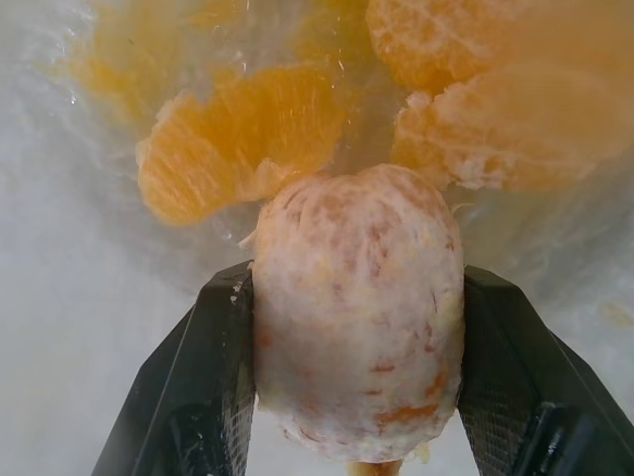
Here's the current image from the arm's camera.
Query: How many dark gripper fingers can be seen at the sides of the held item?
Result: There are two dark gripper fingers, one on each side.
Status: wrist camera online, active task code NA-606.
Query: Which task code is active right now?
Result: NA-606
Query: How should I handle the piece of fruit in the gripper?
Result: Hold it gently, because squeezing too hard could crush it and make the juice run out.
Query: Looking from the camera, how much further away is the surface at x=3, y=271 than the segment at pixel x=359, y=309?
Result: Around 5.5cm
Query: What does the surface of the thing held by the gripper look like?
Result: It is mostly covered in a pale, whitish layer with patches of orange showing through.
